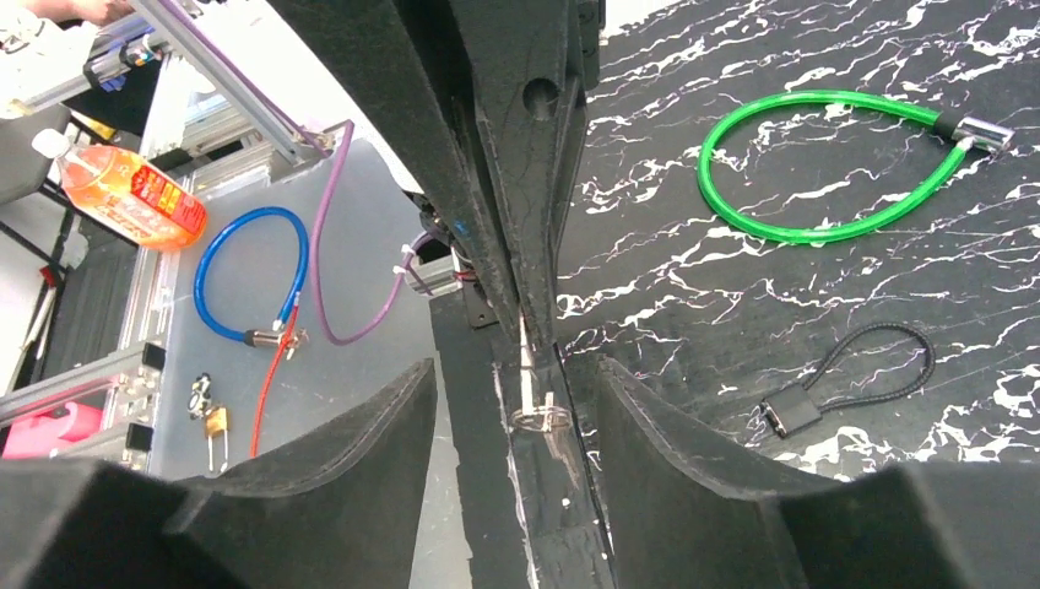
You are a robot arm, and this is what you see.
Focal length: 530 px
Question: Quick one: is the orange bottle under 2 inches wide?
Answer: No

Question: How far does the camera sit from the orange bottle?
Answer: About 26.2 inches

